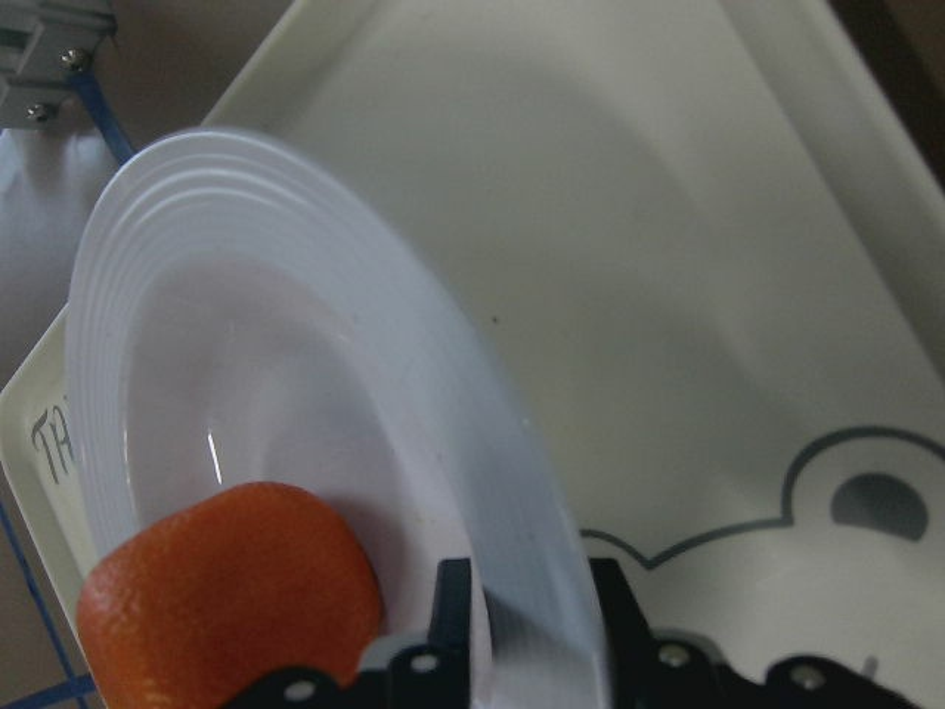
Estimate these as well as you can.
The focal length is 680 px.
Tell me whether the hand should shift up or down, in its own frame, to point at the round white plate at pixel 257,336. Up.
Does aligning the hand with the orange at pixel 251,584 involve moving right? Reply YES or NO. NO.
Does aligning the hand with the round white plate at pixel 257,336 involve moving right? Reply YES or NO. NO.
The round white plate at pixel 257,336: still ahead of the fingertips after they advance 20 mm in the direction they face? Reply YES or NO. YES.
